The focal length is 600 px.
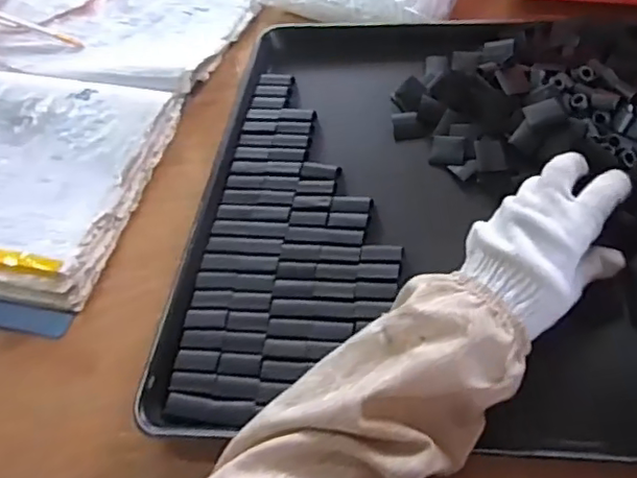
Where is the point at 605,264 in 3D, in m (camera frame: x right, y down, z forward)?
(0.207, 0.019, 0.412)

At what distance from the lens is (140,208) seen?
577mm

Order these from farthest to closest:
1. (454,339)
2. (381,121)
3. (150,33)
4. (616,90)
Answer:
(150,33) > (381,121) > (616,90) > (454,339)

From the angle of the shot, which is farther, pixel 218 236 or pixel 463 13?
pixel 463 13

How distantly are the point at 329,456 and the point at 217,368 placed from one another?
0.145 meters

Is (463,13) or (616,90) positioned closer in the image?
(616,90)

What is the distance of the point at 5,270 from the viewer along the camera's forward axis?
0.547 metres

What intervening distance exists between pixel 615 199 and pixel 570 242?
0.063 m

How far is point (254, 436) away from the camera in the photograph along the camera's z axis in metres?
0.362

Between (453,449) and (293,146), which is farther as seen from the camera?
(293,146)

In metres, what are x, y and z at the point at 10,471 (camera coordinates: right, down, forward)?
(-0.203, 0.152, 0.489)

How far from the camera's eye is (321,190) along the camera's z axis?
0.521 metres

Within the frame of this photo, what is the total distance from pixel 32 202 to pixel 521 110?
442 mm

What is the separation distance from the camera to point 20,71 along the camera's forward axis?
694mm

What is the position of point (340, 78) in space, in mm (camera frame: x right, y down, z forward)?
(25, -167, 607)

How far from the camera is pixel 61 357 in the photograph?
51.7 centimetres

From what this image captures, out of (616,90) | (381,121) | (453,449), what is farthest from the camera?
(381,121)

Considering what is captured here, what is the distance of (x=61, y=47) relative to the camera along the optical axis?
0.706m

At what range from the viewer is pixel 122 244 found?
22.16 inches

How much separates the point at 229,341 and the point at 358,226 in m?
0.128

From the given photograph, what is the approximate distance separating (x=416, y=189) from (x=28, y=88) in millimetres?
422

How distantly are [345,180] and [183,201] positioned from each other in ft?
0.491

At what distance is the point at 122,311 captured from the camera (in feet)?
1.725
